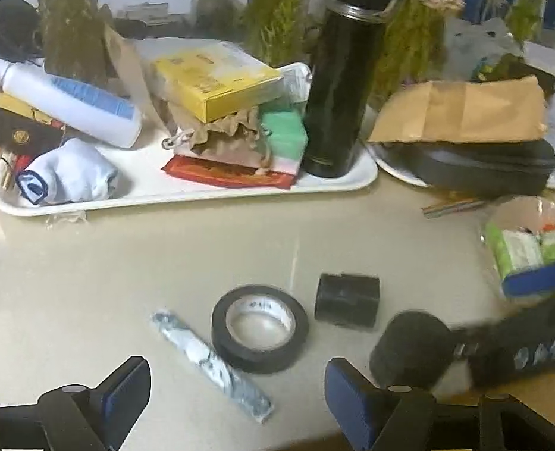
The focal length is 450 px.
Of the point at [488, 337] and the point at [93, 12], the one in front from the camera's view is the point at [488, 337].
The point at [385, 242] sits 43.6 cm from the camera.
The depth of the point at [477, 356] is 17.5 cm.
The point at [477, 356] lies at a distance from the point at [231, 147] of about 31.0 cm.
